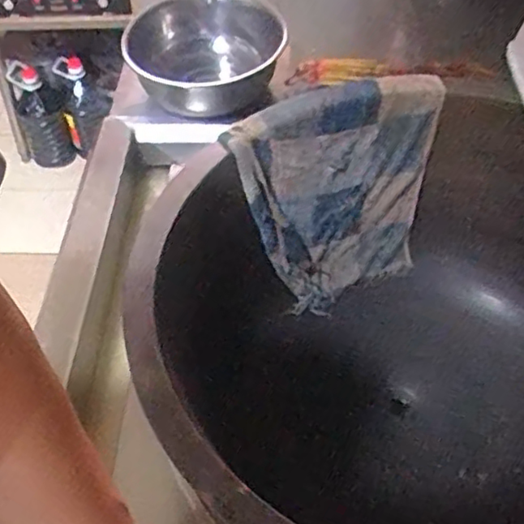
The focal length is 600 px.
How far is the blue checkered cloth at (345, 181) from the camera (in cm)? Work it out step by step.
Edges: (324, 86), (324, 315)
True size: about 31.9 cm
Size in pixels = 315 - 86 = 229 px
Distance = focal length * true size / size in pixels = 600 * 31.9 / 229 = 83.6 cm
